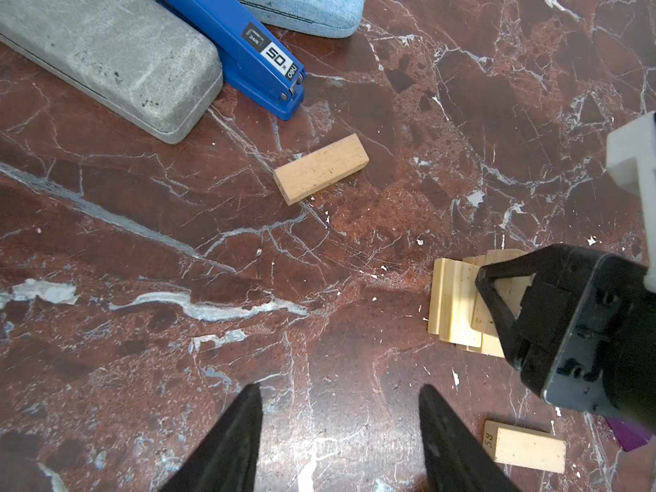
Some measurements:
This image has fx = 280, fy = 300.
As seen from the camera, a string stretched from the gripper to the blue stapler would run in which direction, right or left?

left

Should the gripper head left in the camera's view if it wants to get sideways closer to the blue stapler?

yes

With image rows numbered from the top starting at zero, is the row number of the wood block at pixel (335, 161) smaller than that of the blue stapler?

no

